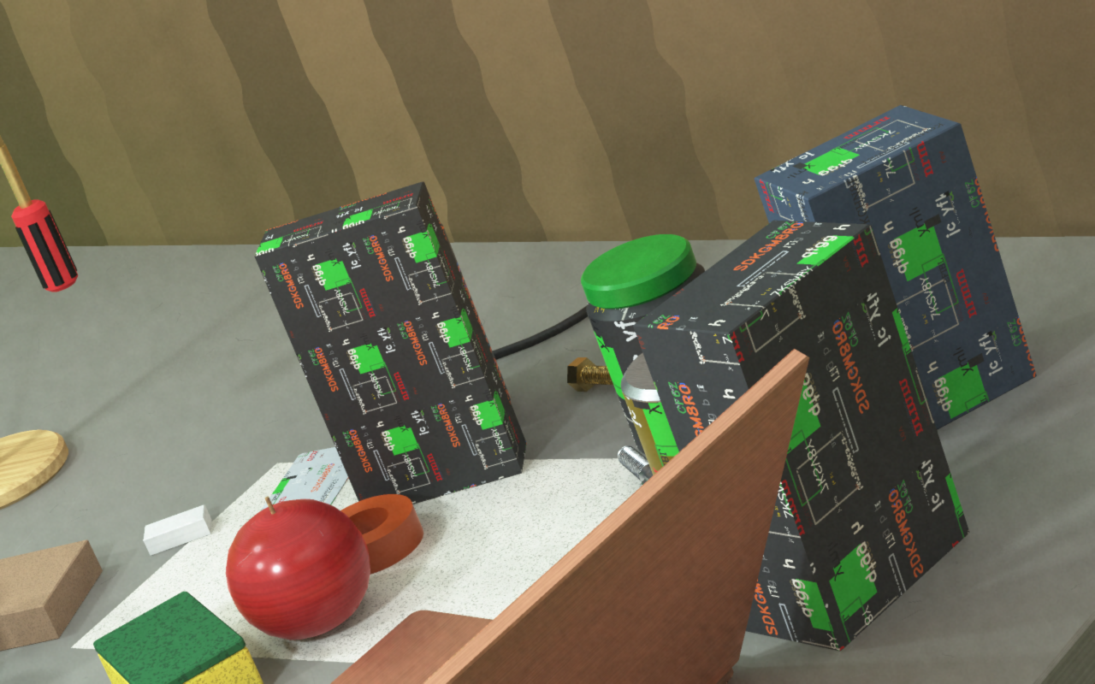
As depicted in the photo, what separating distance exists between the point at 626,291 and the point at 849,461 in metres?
0.243

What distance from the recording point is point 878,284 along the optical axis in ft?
4.014

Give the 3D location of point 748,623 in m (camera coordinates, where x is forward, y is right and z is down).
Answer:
(1.265, 0.100, 0.140)

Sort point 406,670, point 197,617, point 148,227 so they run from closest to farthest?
1. point 406,670
2. point 197,617
3. point 148,227

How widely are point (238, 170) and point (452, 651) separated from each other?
989 millimetres

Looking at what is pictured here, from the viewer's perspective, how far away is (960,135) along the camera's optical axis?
4.444 feet

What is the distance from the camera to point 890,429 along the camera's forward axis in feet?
4.058

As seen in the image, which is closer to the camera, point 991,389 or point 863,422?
point 863,422

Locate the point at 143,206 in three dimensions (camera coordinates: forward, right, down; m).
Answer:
(2.363, -0.375, -0.126)

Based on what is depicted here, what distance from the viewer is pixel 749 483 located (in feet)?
3.658

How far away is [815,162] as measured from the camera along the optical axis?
4.506ft

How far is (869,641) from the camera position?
4.014ft

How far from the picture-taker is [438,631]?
1356 millimetres

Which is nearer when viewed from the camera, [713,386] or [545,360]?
[713,386]

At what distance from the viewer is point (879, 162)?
4.400ft

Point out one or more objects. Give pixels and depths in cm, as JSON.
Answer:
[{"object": "block", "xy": [177, 530], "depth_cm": 159.9}, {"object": "screwdriver", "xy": [38, 232], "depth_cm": 169.7}]

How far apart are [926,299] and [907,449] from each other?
14.9cm

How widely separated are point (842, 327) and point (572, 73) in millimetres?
744
